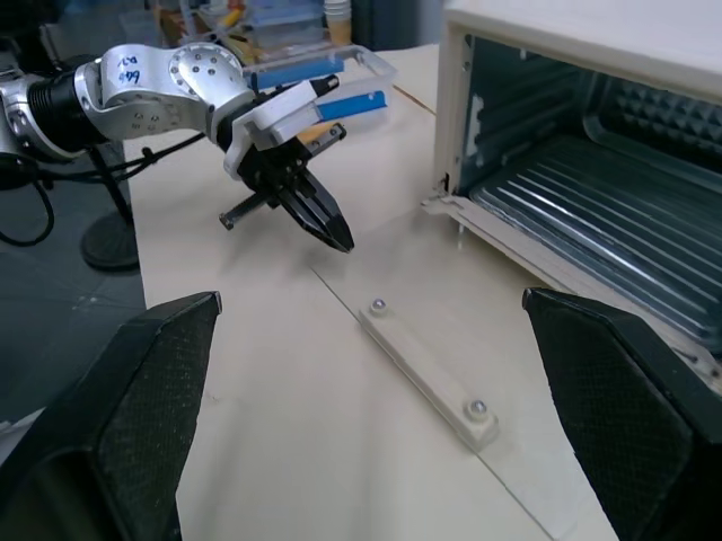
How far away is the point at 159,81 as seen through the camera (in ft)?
1.06

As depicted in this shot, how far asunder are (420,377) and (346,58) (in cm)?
48.8

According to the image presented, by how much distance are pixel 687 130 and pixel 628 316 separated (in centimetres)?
39.3

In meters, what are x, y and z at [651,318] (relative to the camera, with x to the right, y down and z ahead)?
(0.193, 0.032, 0.287)

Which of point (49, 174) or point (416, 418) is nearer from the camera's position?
point (416, 418)

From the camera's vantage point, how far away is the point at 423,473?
260 millimetres

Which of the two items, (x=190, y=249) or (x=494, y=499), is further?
(x=190, y=249)

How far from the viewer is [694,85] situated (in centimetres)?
20.6

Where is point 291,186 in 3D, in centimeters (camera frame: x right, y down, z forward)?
(-4.8, -6.4, 34.1)

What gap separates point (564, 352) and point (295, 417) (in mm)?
237

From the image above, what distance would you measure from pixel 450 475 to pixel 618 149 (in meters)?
0.34

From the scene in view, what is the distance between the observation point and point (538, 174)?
39.1cm

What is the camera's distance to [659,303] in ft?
0.96

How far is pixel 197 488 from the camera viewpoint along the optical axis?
26.6cm

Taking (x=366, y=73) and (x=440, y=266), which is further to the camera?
(x=366, y=73)

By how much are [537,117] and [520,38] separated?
143 mm

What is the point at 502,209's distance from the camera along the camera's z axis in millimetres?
373

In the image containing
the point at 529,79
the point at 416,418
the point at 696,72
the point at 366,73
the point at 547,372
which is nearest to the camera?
the point at 547,372

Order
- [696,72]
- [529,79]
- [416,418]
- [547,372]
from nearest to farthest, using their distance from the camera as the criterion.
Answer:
[547,372] < [696,72] < [416,418] < [529,79]

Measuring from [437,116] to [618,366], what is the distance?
0.31 metres

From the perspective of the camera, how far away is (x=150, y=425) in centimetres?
6.7

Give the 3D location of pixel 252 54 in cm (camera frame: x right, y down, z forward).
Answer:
(-24.1, -50.6, 104.0)

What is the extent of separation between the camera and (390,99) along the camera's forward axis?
2.061ft
